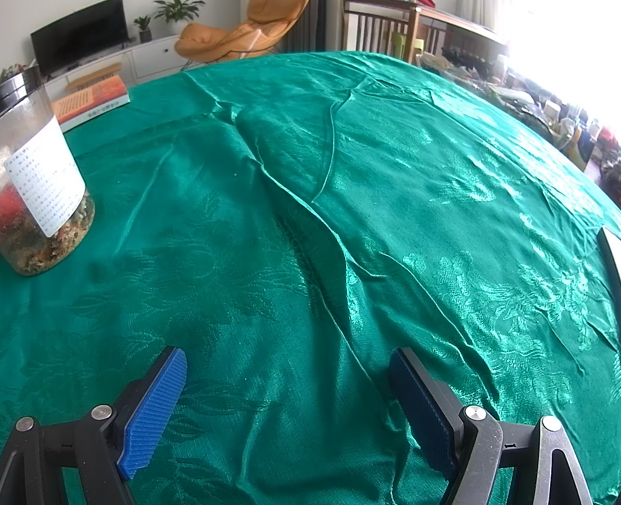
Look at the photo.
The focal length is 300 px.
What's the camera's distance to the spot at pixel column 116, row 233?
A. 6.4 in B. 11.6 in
A
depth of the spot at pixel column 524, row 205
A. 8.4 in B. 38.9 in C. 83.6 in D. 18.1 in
A
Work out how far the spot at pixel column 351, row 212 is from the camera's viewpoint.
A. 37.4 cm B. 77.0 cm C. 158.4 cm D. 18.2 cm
D
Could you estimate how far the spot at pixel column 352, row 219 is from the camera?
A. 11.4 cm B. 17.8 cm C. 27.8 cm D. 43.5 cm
B
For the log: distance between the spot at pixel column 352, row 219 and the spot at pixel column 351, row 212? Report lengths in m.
0.006 m
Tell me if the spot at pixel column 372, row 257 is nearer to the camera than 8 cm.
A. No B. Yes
A
